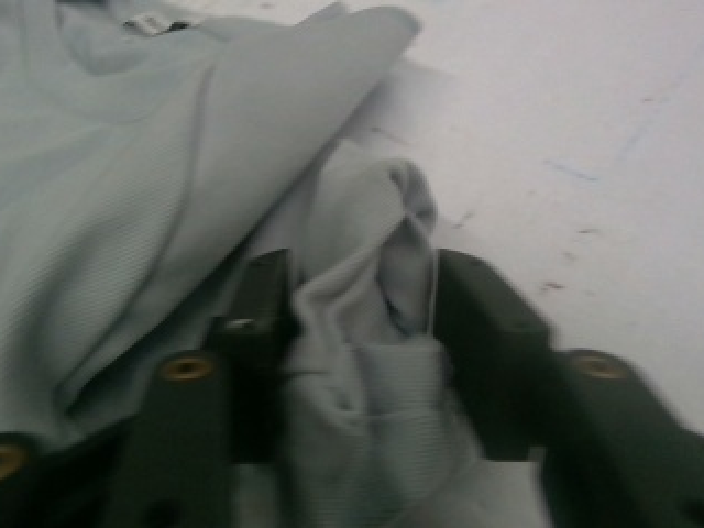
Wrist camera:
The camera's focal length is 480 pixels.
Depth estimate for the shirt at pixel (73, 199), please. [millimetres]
About 109 mm.
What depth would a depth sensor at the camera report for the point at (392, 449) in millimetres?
Around 79 mm.
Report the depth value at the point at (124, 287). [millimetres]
About 98 mm.
